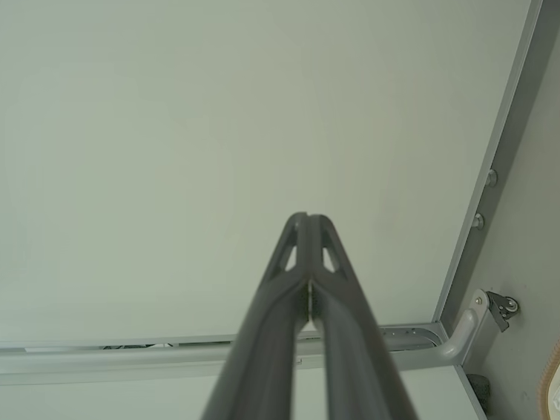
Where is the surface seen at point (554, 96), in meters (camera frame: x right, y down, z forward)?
(0.478, -0.198, 0.593)

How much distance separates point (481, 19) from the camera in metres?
0.55

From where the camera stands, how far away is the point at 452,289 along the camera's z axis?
94.6cm

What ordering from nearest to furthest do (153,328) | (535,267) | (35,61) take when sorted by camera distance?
(35,61) → (535,267) → (153,328)

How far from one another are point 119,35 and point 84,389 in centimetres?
67.9

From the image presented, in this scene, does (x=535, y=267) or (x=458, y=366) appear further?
(x=458, y=366)

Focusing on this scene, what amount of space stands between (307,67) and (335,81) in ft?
0.17

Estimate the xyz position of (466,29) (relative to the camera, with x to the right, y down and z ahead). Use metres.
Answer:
(0.303, -0.293, 0.556)

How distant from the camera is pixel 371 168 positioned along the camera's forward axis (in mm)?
692

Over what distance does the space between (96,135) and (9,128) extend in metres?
0.14

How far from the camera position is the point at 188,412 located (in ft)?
2.40

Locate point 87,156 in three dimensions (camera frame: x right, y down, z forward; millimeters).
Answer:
(-333, -92, 638)

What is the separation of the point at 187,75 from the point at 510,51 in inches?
21.27

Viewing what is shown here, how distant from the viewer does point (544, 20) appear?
0.59m

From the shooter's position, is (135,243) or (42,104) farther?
(135,243)

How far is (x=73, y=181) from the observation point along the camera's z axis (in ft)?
2.16

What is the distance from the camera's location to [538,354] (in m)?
0.66

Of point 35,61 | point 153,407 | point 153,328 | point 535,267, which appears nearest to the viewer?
point 35,61

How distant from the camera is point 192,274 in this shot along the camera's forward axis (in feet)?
2.61

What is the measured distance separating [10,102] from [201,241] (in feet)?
1.31

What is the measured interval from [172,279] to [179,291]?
37mm

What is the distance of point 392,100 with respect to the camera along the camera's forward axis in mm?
619
